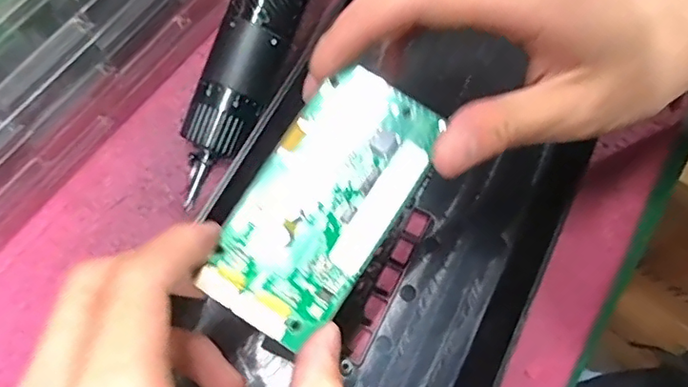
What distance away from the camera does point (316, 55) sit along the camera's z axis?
202 mm

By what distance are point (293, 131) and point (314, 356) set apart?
0.078m

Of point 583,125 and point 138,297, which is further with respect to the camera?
point 583,125

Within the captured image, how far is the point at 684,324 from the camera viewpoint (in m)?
0.785

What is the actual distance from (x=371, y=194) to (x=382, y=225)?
11 millimetres

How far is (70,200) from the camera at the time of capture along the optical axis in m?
0.278

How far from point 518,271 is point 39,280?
0.734 feet

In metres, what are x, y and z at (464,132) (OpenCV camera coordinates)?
(0.041, -0.021, 0.194)

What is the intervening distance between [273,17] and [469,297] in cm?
15.8

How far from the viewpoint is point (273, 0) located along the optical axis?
263 mm

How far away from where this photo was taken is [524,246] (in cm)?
27.0

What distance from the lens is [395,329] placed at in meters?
0.257

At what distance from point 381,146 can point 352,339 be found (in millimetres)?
101

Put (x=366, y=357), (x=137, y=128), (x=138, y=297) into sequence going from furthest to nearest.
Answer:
(x=137, y=128) > (x=366, y=357) > (x=138, y=297)

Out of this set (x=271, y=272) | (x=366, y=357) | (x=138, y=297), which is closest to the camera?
(x=138, y=297)

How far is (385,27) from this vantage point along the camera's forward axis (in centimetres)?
19.5

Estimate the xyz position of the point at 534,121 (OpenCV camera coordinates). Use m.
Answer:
(0.067, -0.025, 0.201)

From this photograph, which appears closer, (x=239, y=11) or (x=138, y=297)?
(x=138, y=297)

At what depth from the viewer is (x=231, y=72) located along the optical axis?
0.265m

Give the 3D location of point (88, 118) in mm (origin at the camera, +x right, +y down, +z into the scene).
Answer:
(-128, -37, 284)

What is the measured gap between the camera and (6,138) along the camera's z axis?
0.248 meters

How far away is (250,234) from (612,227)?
185 mm
